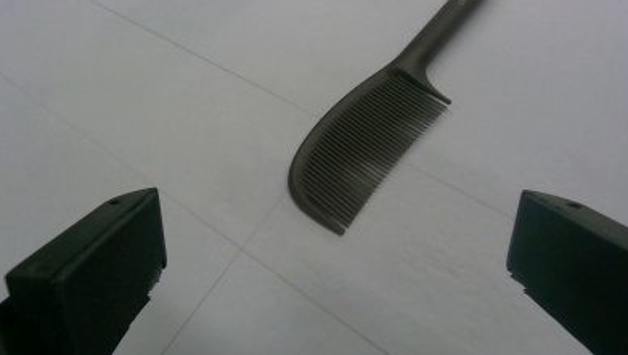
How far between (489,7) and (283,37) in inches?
5.79

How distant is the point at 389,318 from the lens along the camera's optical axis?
6.69 inches

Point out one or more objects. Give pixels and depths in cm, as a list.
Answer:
- comb (370, 142): 20.8 cm

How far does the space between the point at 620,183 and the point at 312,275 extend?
0.17 metres

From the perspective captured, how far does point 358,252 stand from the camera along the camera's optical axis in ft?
0.60

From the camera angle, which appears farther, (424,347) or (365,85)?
(365,85)

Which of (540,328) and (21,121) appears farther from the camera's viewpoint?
(21,121)

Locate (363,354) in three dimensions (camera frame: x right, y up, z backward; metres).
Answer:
(0.024, -0.084, -0.164)

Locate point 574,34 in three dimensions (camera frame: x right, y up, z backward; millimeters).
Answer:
(171, 94, -235)

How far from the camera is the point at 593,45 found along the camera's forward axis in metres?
0.23

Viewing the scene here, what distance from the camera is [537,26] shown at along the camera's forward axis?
0.788 ft

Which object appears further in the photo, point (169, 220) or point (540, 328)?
point (169, 220)

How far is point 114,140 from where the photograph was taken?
0.737 feet

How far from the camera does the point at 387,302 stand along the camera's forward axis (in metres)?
0.17

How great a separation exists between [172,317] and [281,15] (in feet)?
0.71

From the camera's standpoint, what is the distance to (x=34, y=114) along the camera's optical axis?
238 mm

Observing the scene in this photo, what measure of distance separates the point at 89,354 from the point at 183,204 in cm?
14.8

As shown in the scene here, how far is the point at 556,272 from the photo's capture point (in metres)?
0.08
